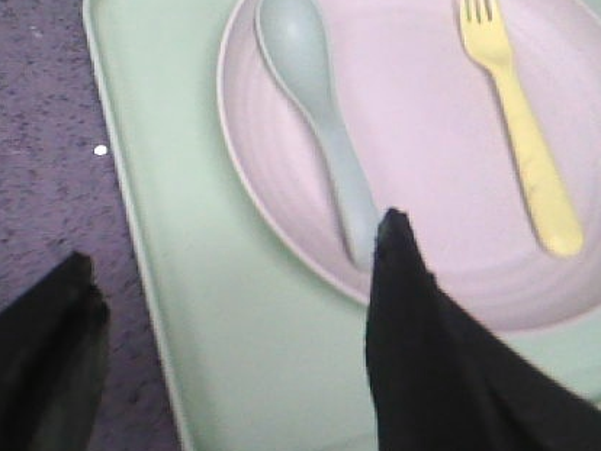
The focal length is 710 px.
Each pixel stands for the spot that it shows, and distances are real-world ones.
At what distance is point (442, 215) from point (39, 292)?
0.27m

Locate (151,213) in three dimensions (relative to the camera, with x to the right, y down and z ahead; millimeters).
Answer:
(-66, -5, 313)

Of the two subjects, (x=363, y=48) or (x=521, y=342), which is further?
(x=363, y=48)

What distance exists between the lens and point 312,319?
1.041 feet

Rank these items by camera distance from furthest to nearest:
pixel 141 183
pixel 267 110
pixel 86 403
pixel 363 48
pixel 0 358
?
pixel 363 48 > pixel 267 110 > pixel 141 183 > pixel 86 403 > pixel 0 358

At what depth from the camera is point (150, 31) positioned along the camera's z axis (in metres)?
0.35

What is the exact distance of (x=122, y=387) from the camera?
289 mm

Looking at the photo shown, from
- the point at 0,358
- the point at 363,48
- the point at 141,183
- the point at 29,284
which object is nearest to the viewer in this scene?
the point at 0,358

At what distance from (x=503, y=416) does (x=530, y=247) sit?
0.29m

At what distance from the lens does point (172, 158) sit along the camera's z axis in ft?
1.07

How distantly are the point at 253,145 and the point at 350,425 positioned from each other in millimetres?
126

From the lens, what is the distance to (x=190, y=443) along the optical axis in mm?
278

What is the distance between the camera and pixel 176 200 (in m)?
0.32

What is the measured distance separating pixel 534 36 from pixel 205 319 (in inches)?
9.61

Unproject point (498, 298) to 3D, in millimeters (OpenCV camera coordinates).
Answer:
(89, 32, 335)

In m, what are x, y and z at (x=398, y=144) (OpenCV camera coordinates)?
(0.049, -0.041, 0.358)

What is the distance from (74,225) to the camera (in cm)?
30.6

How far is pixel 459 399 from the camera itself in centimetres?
8.8

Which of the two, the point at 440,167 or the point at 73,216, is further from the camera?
the point at 440,167

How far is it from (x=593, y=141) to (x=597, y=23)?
6.4 centimetres

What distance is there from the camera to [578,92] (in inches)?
15.54

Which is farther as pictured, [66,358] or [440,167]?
[440,167]

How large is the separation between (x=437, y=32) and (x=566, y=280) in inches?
5.76
